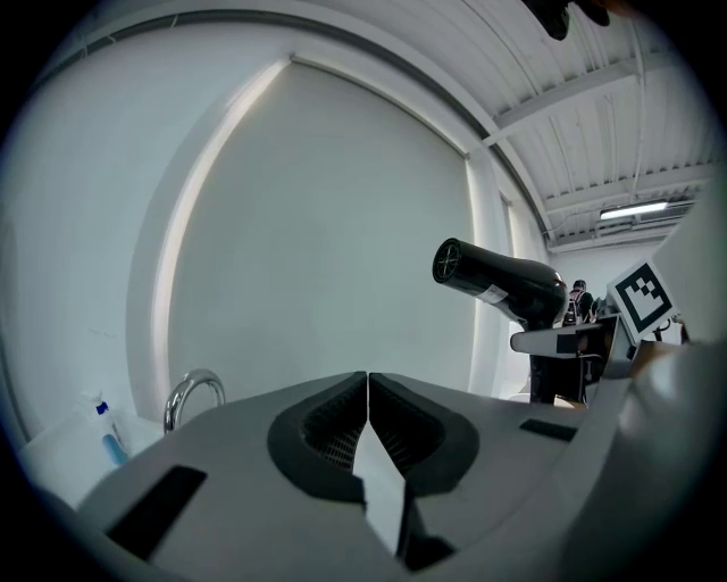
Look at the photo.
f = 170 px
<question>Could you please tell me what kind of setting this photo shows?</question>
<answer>An indoor room with pale walls</answer>
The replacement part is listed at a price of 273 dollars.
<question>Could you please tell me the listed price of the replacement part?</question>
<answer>273 dollars</answer>
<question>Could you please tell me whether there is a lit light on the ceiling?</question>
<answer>Yes, there is.</answer>
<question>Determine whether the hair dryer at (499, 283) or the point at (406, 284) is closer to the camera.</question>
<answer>That would be the hair dryer at (499, 283).</answer>
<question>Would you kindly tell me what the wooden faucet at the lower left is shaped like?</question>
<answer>The faucet is actually shiny metal rather than wood, and it has a curved, arched shape.</answer>
